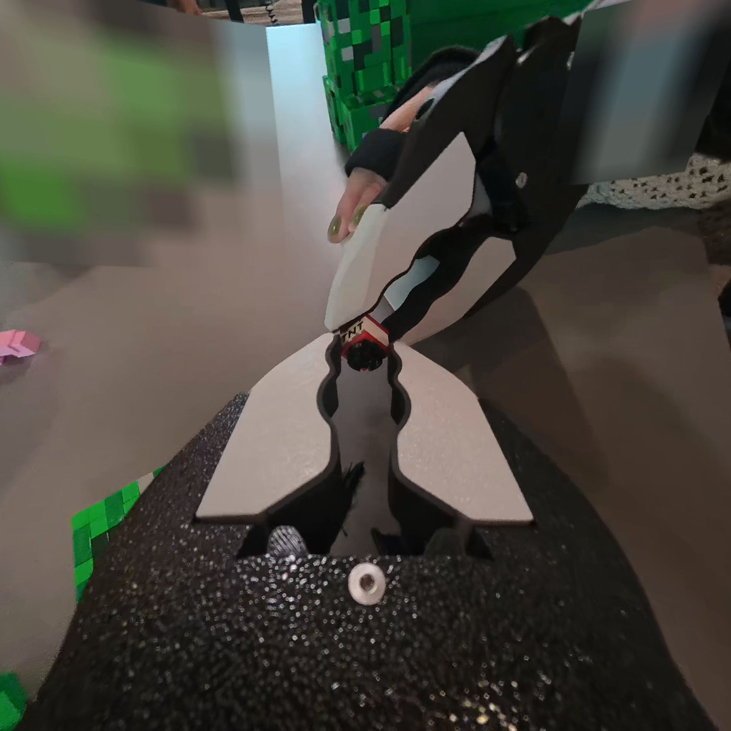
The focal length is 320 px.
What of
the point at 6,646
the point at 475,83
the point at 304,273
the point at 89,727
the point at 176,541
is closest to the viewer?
the point at 89,727

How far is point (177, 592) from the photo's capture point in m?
0.051

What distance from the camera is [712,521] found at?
13.7 cm

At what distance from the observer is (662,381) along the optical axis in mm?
169

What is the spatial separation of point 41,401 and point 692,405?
38.8 cm

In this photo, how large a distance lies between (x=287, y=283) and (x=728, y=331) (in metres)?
0.396

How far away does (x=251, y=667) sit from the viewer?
4.1cm

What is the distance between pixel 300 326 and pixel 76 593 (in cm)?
17.8

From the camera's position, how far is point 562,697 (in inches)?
1.56

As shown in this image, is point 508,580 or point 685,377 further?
point 685,377

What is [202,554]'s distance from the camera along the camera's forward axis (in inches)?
2.22

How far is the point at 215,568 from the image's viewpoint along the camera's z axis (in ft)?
0.179

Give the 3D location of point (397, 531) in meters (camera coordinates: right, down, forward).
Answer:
(0.015, 0.078, 0.149)

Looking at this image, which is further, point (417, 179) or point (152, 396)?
point (152, 396)

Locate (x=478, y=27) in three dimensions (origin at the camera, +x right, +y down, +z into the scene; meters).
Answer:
(0.124, -0.372, 0.348)

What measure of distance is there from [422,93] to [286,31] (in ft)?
2.156

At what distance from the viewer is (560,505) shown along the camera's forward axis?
0.215 ft

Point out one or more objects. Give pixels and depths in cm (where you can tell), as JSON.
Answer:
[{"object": "white knitted blanket", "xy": [659, 185]}, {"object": "grey table", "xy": [191, 376], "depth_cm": 20.7}]
